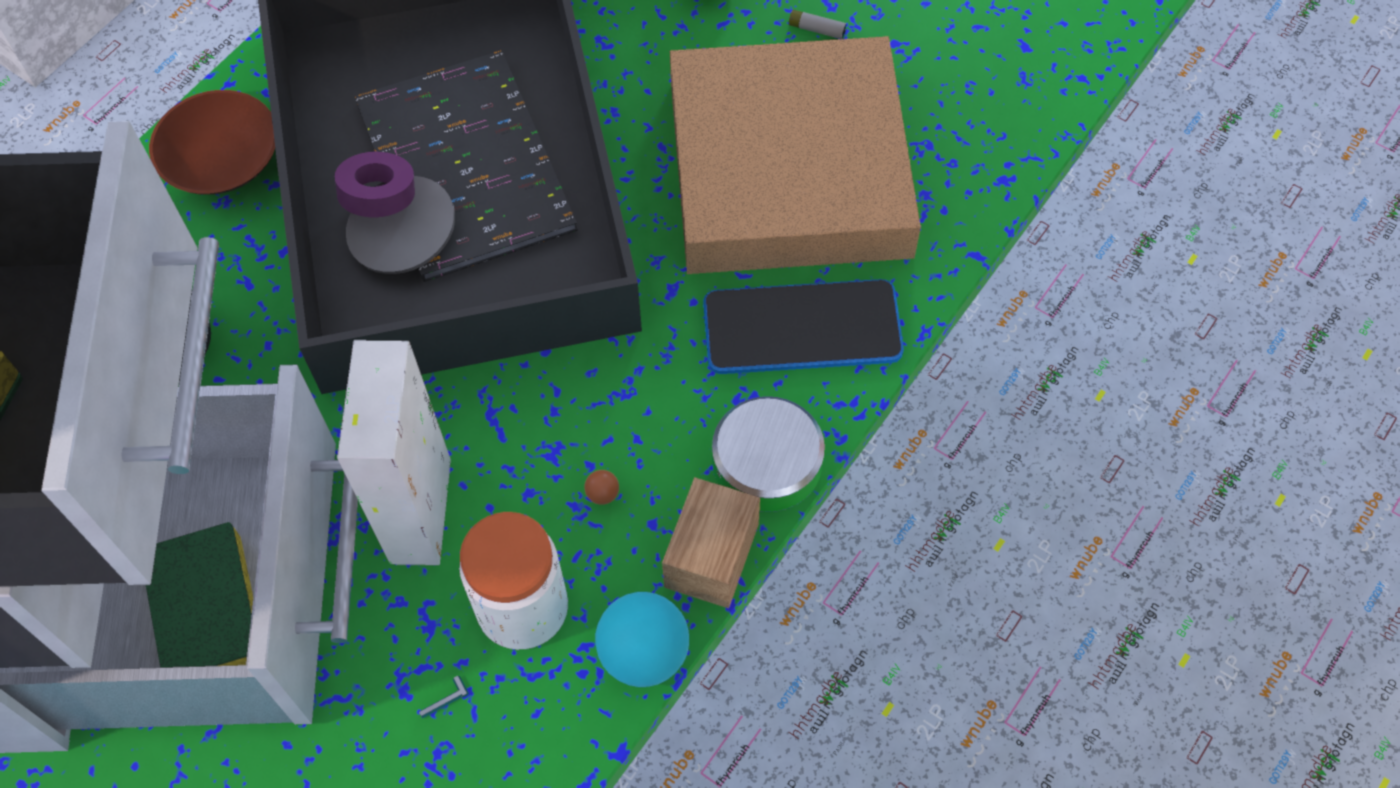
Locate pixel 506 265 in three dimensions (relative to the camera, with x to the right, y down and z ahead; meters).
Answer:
(-0.160, -0.106, 1.313)

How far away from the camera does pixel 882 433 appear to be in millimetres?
2215

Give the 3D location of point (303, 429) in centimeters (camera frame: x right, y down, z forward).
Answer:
(-28.2, 2.5, 113.1)

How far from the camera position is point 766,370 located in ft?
4.150

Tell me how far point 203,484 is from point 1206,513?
1.424 meters

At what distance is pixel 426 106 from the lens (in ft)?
4.511

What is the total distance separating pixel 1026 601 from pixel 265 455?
1.185 m

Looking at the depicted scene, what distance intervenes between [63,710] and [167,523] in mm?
166

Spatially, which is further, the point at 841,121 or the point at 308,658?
the point at 841,121

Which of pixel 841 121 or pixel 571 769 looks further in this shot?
pixel 841 121

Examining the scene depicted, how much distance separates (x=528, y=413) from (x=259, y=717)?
1.004ft

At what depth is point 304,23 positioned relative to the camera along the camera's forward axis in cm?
142.5

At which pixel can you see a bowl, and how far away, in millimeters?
[213,142], 1372 millimeters

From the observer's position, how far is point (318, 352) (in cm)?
120.6

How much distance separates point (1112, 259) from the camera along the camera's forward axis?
2343 millimetres

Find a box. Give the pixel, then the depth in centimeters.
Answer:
[395, 452], 103.0 centimeters

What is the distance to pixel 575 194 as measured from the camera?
1.345 metres

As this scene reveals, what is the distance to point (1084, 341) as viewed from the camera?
7.478ft

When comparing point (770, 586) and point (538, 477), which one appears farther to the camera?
point (770, 586)
